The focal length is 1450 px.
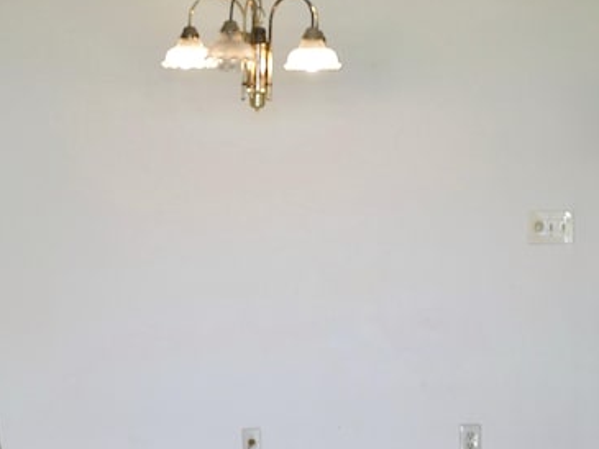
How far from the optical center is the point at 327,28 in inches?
211

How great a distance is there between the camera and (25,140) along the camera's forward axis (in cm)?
540

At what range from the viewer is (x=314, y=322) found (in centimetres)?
540

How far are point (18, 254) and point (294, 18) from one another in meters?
1.35

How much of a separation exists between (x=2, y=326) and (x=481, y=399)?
181cm

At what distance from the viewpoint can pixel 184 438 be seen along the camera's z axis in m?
5.43

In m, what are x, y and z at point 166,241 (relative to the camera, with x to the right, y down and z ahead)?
(-0.49, 0.06, 5.40)

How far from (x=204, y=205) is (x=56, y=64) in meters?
0.76

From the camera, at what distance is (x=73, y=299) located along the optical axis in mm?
5414

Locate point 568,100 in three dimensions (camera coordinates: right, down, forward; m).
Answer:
(0.98, -0.45, 5.34)

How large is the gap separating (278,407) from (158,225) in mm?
812

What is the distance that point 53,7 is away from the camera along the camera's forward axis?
5.38 m

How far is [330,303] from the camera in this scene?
5.39m

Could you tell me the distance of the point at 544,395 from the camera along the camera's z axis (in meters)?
5.39

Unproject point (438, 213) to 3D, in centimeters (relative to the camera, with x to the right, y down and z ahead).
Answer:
(51, -4, 537)

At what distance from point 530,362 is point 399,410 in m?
0.51

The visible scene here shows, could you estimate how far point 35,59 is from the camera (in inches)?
212

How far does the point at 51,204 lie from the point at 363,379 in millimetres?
1333
